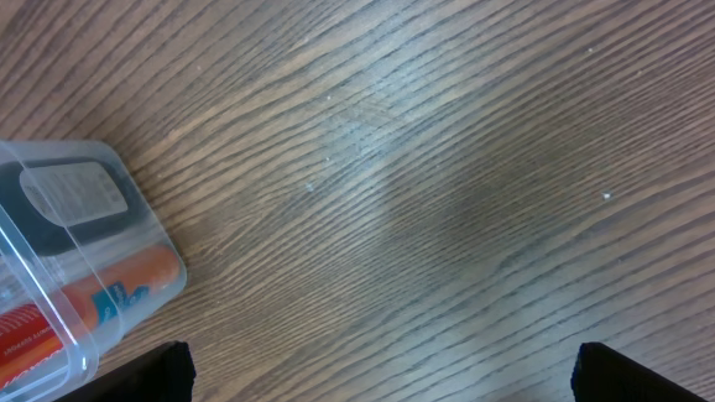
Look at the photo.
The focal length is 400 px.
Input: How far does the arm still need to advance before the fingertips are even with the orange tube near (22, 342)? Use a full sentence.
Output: The forward offset of the orange tube near (22, 342) from the gripper's fingertips along the approach axis is 0.056 m.
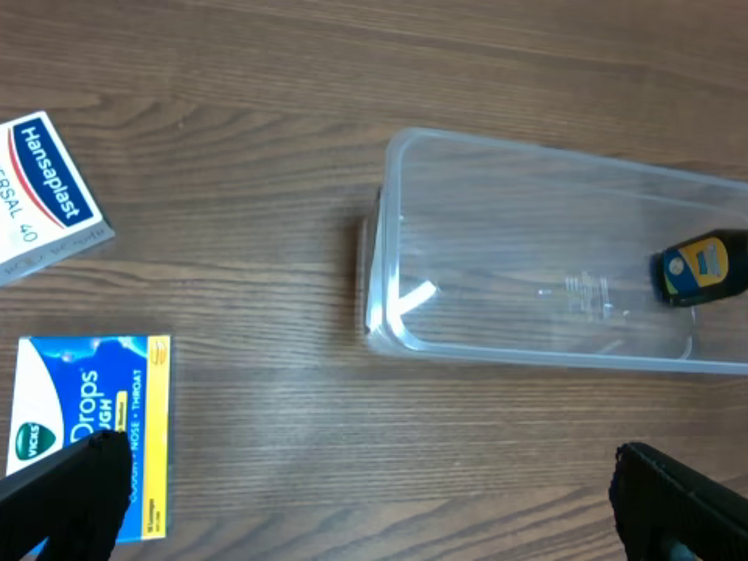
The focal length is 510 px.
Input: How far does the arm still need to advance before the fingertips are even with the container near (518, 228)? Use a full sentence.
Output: The forward offset of the container near (518, 228) from the gripper's fingertips along the approach axis is 0.319 m.
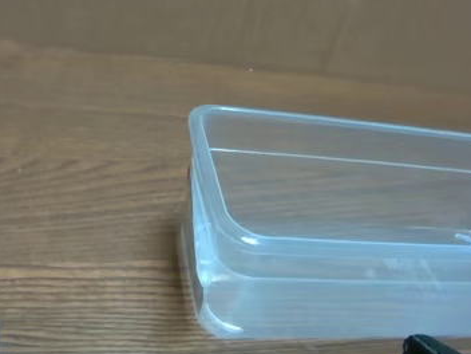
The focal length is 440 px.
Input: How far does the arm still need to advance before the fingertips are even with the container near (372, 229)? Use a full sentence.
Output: The forward offset of the container near (372, 229) from the gripper's fingertips along the approach axis is 0.268 m.
